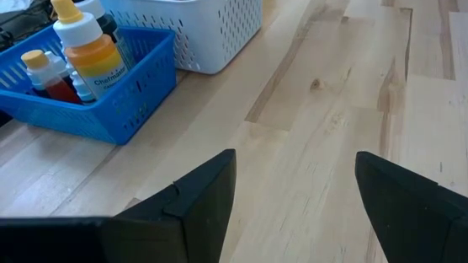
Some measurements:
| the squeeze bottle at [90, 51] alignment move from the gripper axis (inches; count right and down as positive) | -5.7, -1.2 |
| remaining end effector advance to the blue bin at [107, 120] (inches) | 3.7 |
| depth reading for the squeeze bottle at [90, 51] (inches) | 7.9 |
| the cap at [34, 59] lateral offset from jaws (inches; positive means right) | -8.3 |
